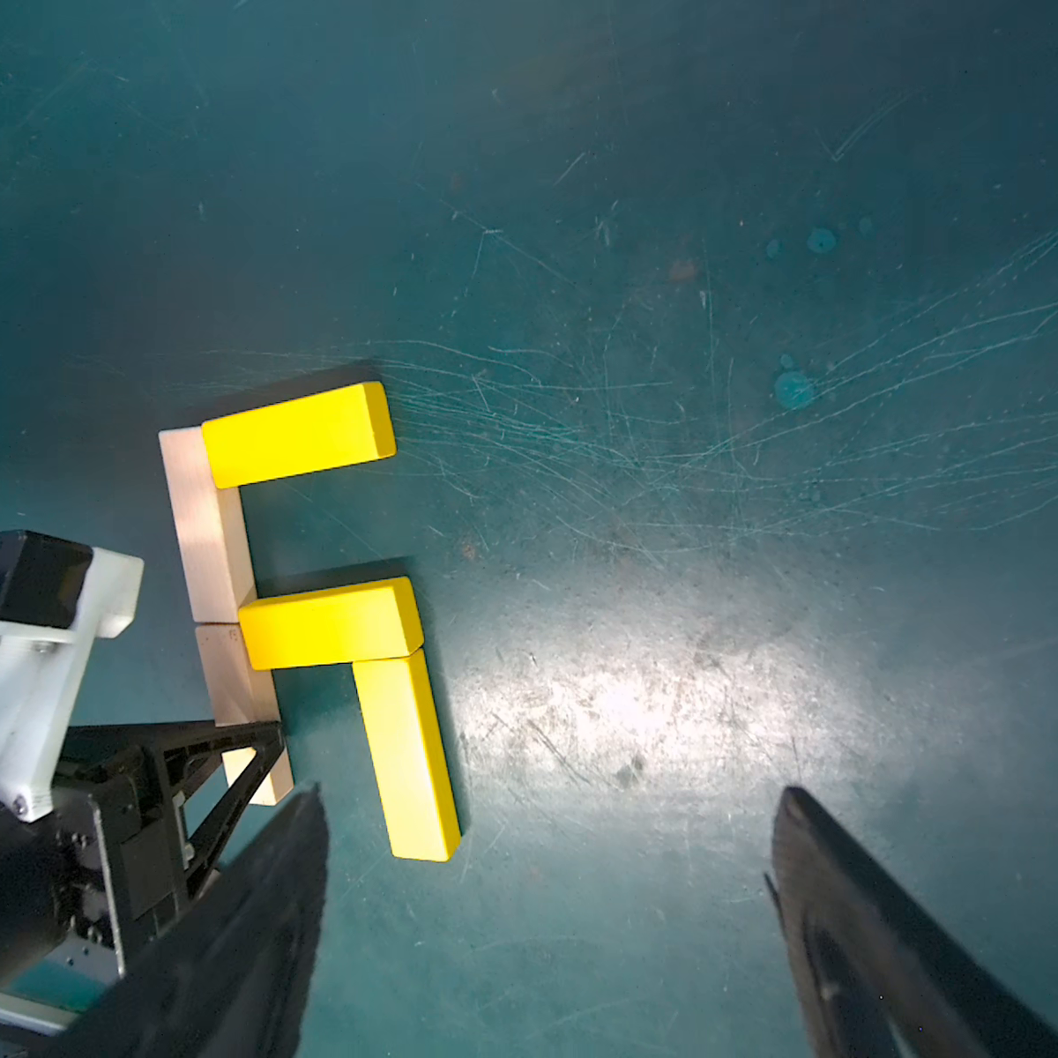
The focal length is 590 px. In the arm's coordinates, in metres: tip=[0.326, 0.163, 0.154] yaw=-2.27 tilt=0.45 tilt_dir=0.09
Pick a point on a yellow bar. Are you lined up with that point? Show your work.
Yellow bar: at (323, 431)
Going straight down, the gripper lands at: (658, 599)
Offset right in the image ≈ -0.138 m
Offset up in the image ≈ 0.059 m
Image right, in the arm's axes = (cos(yaw), sin(yaw)) = (cos(-2.27), sin(-2.27)) = (-0.644, -0.765)
Image up, in the arm's axes = (-sin(yaw), cos(yaw)) = (0.765, -0.644)
Move = offset right × image right + offset up × image up = -0.138 × (-0.644, -0.765) + 0.059 × (0.765, -0.644) = (0.134, 0.068) m
New position = tip + move = (0.326, 0.163) + (0.134, 0.068) = (0.460, 0.231) m
Distance to move = √(0.134² + 0.068²) = 0.150 m
Lined up (within 0.02 m)? 0.150 ≥ 0.02, so no
